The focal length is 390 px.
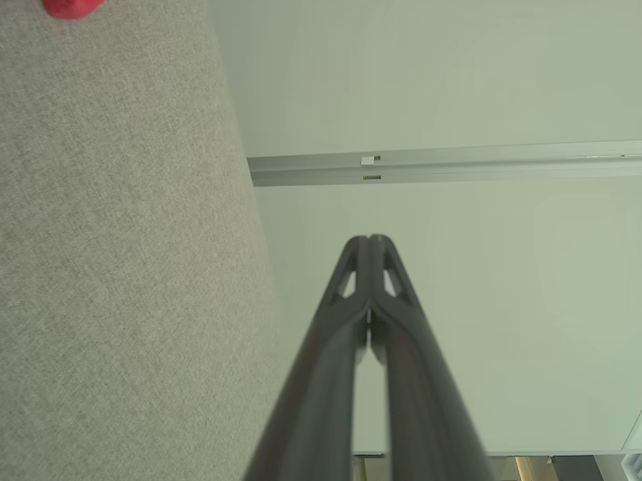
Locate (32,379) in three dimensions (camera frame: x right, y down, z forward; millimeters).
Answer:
(-120, 58, 169)

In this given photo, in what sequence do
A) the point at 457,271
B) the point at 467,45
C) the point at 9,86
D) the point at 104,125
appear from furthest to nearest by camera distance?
1. the point at 457,271
2. the point at 467,45
3. the point at 104,125
4. the point at 9,86

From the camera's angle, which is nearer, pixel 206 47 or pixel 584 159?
pixel 206 47

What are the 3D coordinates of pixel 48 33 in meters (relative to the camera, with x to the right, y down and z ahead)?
(-0.118, -0.090, 0.171)

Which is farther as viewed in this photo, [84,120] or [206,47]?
[206,47]

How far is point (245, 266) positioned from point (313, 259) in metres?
0.428

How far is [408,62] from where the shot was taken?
0.585 meters

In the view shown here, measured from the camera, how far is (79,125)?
0.189 meters

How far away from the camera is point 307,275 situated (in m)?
0.824

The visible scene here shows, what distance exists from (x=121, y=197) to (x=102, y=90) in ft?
0.179

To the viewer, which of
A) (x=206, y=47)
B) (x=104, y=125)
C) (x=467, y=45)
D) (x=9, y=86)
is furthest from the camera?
(x=467, y=45)

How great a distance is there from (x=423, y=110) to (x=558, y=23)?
0.230m

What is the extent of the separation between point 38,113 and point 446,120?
1.898 ft

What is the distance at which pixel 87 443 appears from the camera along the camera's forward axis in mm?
197

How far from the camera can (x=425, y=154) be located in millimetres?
657

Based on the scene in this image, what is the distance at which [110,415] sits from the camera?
0.210m

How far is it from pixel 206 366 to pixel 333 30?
505 mm

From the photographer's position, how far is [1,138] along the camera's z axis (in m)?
0.154

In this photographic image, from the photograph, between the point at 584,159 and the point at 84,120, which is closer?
the point at 84,120

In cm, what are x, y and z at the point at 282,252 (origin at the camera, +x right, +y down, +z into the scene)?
(-7.7, 2.4, 80.3)

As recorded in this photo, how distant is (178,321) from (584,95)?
25.93 inches

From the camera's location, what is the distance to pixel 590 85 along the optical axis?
561 millimetres

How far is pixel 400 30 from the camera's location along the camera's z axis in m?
0.563
